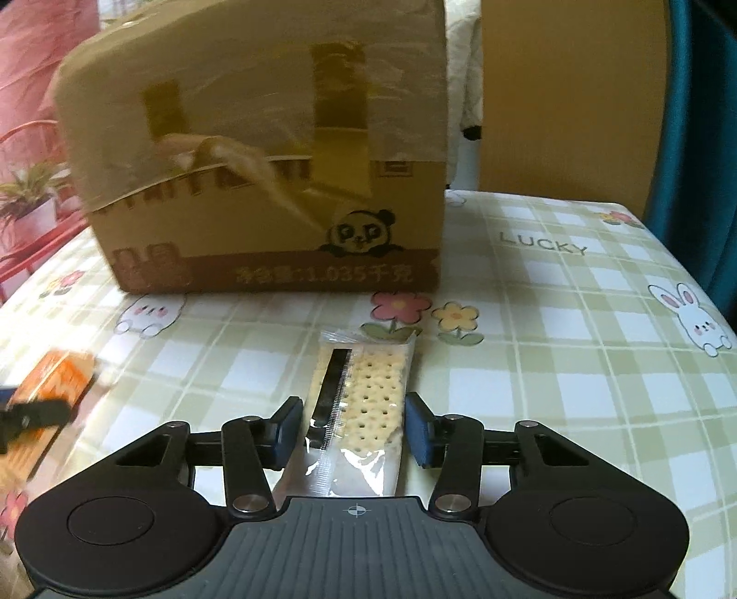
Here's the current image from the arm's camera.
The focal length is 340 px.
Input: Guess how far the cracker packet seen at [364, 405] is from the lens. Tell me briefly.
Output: Around 13.3cm.
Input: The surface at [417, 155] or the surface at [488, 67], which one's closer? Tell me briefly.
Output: The surface at [417, 155] is closest.
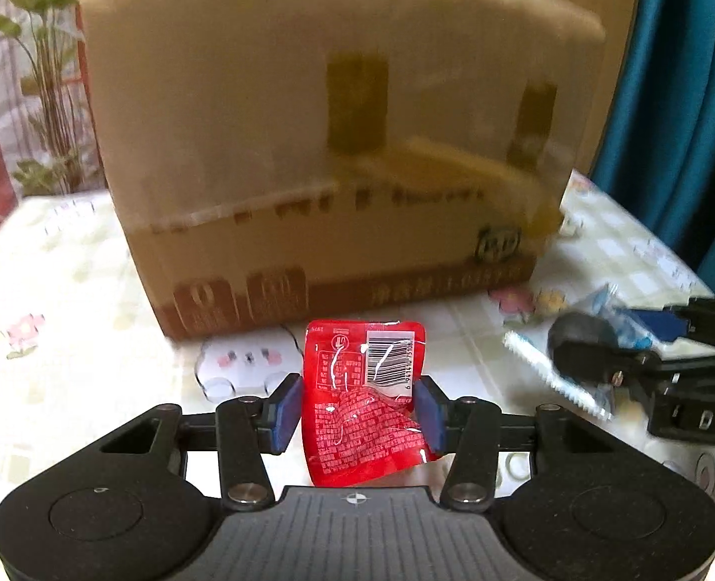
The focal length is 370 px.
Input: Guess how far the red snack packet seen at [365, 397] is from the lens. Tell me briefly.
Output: Around 14.4cm.
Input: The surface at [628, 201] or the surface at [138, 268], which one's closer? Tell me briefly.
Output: The surface at [138, 268] is closest.
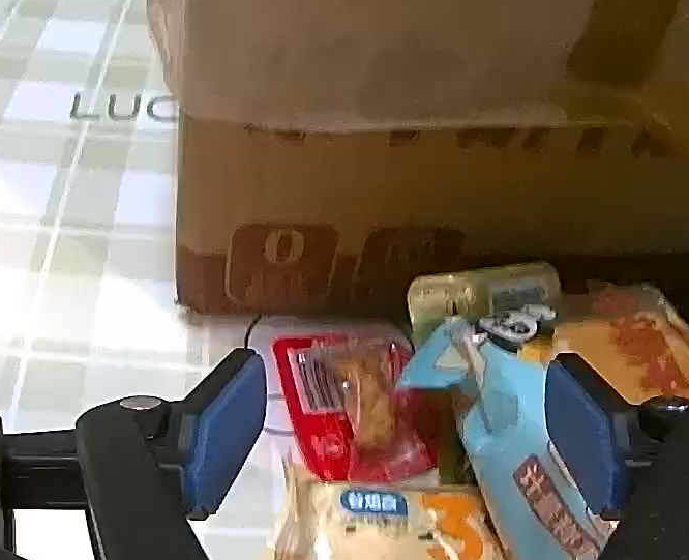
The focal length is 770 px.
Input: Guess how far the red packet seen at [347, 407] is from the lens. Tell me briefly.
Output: Around 24.7cm.
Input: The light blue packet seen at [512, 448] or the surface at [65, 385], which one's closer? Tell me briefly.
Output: The light blue packet seen at [512, 448] is closest.
